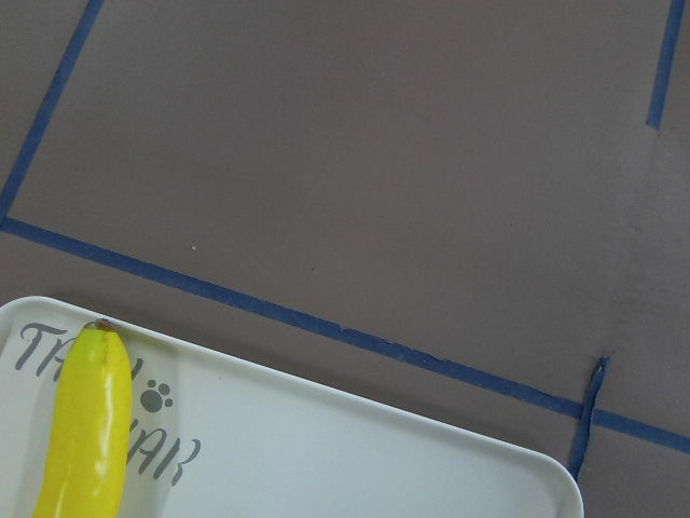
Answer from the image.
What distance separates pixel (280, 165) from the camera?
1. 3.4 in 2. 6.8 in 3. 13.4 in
3. 13.4 in
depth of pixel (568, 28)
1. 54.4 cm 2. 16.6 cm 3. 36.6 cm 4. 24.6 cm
3. 36.6 cm
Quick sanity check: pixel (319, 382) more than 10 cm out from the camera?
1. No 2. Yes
2. Yes
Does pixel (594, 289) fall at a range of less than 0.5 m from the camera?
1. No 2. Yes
2. Yes
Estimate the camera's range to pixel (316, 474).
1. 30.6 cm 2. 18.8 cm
1. 30.6 cm
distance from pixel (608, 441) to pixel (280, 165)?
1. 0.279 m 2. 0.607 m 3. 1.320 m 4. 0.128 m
1. 0.279 m
